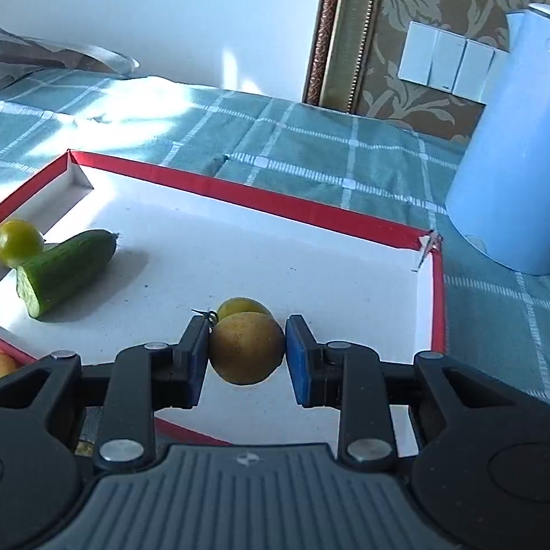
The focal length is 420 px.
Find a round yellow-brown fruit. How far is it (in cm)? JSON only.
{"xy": [245, 342], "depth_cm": 12.4}
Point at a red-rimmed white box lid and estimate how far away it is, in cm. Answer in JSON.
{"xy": [198, 240], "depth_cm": 31.4}
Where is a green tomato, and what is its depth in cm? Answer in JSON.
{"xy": [19, 240], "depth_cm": 26.0}
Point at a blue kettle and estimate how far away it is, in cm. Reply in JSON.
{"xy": [531, 184], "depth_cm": 30.5}
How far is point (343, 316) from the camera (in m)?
0.269
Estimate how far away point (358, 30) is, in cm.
53.8
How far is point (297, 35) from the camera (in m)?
0.600
